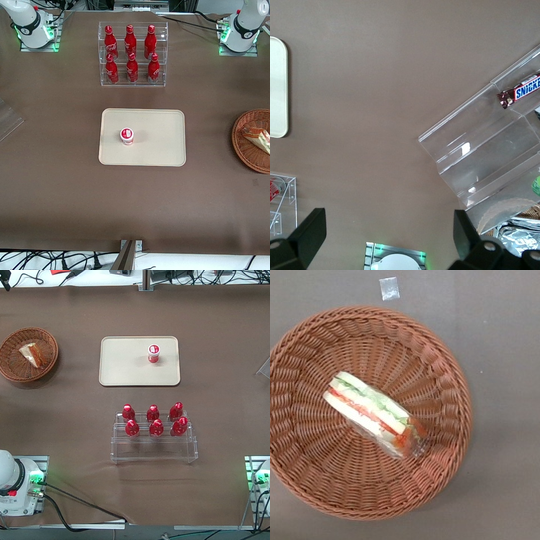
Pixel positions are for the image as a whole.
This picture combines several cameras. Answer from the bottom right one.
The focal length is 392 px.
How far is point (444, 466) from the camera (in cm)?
54.8
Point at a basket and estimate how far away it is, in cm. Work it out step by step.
Location: (298, 466)
Endpoints: (362, 306), (362, 519)
Span in the image = 519 - 306 = 213 px
Real span ≈ 29.0 cm
Distance = focal length × real span / span in the image = 392 × 29.0 / 213 = 53.4 cm
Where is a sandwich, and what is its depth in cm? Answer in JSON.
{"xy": [374, 413], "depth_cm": 47.8}
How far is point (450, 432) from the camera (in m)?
0.551
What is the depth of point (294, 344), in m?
0.516
